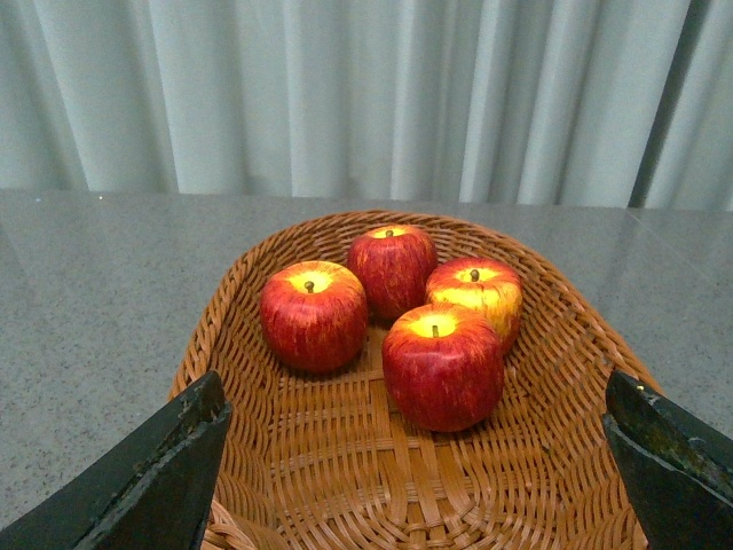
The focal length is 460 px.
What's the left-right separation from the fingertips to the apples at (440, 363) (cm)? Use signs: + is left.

-3.0

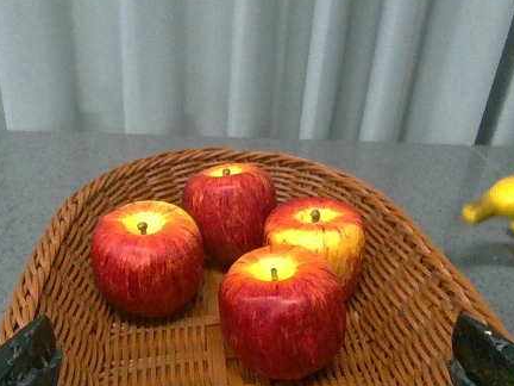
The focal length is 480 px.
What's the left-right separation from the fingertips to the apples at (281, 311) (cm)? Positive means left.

-3.0

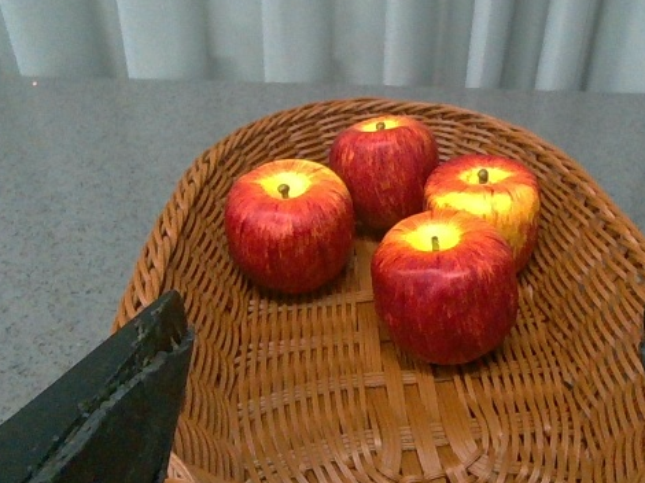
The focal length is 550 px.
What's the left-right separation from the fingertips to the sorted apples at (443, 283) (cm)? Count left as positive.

-2.9

